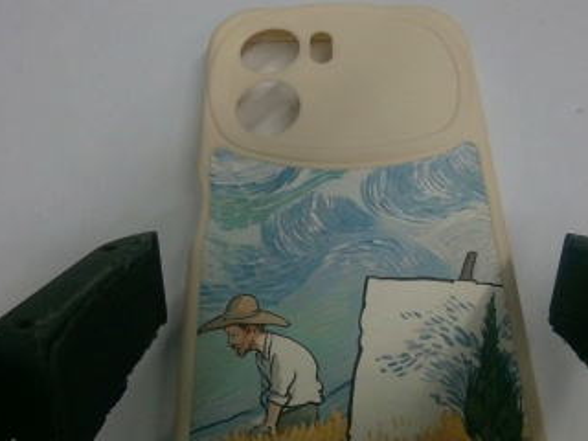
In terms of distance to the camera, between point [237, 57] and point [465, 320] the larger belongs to point [237, 57].
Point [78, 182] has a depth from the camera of 12.6 cm.
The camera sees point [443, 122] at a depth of 11.6 cm.
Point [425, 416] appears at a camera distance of 8.5 cm.
